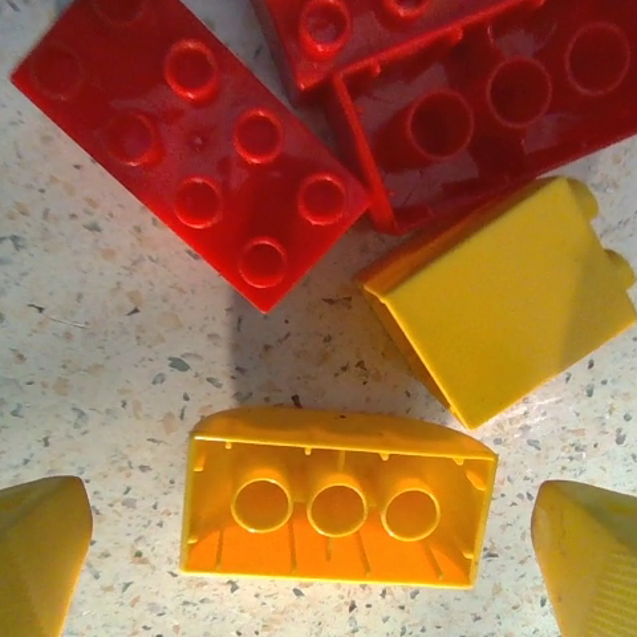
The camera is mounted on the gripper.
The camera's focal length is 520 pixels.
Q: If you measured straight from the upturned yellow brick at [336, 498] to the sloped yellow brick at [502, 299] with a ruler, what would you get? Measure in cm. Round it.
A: 5 centimeters
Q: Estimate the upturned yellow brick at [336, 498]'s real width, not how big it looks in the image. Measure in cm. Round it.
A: 4 centimeters
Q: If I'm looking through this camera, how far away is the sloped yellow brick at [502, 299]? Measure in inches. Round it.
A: 4 inches
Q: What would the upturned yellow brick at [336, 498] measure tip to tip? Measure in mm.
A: 63 millimeters
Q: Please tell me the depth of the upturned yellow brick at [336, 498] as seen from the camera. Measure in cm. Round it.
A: 11 centimeters
